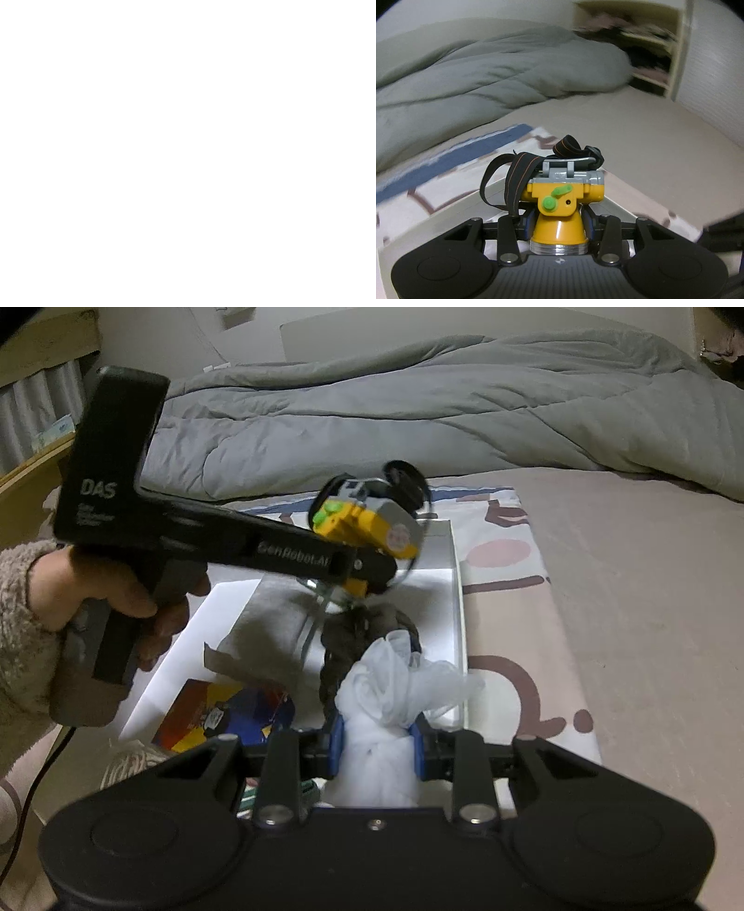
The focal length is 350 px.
depth reading for the grey duvet @ (419, 404) - 48.5 cm
camera-to-grey bag @ (265, 632) distance - 25.4 cm
foreground pick, the crumpled white plastic bag @ (395, 693) vs the patterned cloth @ (512, 554) - The crumpled white plastic bag
the colourful packet @ (223, 716) depth (from camera) - 19.9 cm
